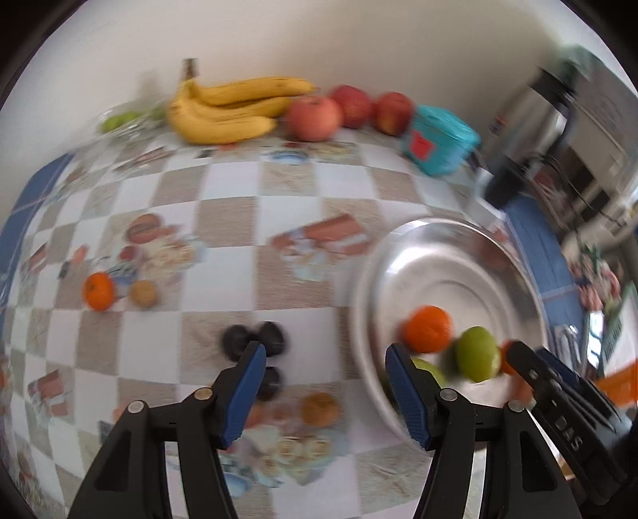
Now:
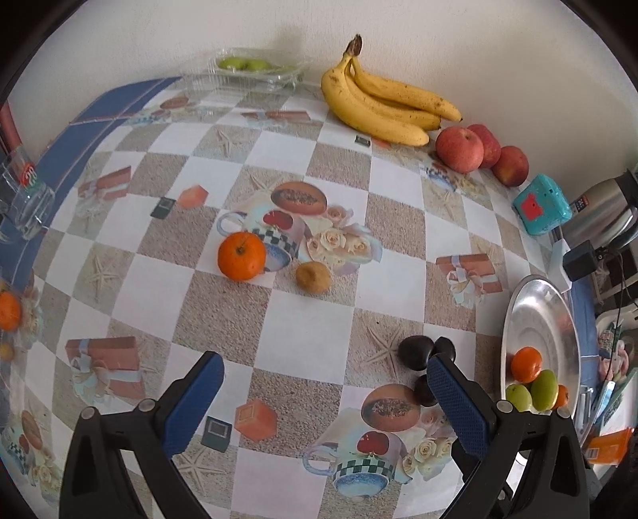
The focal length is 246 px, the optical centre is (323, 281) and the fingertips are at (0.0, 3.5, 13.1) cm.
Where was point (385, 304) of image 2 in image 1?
[210, 301]
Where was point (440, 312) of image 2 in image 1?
[275, 295]
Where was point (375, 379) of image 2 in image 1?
[205, 376]
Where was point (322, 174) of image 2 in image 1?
[161, 201]
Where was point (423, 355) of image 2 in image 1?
[232, 347]
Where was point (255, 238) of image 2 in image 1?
[101, 275]
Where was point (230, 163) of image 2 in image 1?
[101, 218]
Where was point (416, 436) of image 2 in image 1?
[268, 434]
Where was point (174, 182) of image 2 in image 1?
[69, 247]
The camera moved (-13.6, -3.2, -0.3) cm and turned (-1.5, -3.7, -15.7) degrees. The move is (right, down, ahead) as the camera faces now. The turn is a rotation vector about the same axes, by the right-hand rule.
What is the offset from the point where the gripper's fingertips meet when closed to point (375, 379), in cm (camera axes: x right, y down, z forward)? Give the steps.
Same point in image 1: (205, 376)
Lens distortion: too large to triangulate
Depth by eye ≈ 17.6 cm
Right of the camera ≈ 4.0 cm
Down from the camera ≈ 7.6 cm
From the fingertips = (right, down, depth) − fingertips = (4.0, 7.6, 17.6) − (0.0, 3.5, 13.1) = (4.0, 4.1, 4.5) cm
Between the fingers? no
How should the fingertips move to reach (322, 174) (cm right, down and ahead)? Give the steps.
Same point in image 1: (161, 201)
Lens distortion: too large to triangulate
Depth by eye ≈ 23.6 cm
Right of the camera ≈ -0.1 cm
Down from the camera ≈ -11.0 cm
From the fingertips = (right, down, depth) − fingertips = (-0.1, -11.0, 23.6) − (0.0, 3.5, 13.1) = (-0.1, -14.5, 10.5) cm
Between the fingers? no
